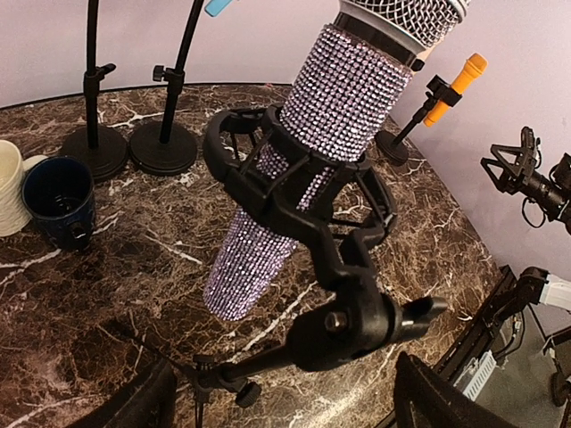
Prompt: Which would a lidar pulse from the camera bounce back from sooner: the glittery microphone or the cream mug at (14, 218)?
Response: The glittery microphone

Prompt: Starting from the centre of the picture, which direction leads toward the tripod stand at (95, 144), right or left?
Response: Left

Prompt: Measuring in pixels up from the bottom edge of the photo, is the glittery microphone at a lesser height than the cream mug at (14, 218)?
Response: No

Prompt: With view-space z negative in front of the camera, would the glittery microphone or the cream mug at (14, 218) have a z of smaller magnitude? Answer the glittery microphone or the cream mug at (14, 218).
Response: The glittery microphone

Prompt: Could the gripper sweep through the whole right half of the photo and hit the cream mug at (14, 218)?
Response: No

Prompt: To stop the glittery microphone from being pushed sideways into the cream mug at (14, 218), which side of the glittery microphone should a stopper go on, right or left, as the camera sees it?
Response: Left

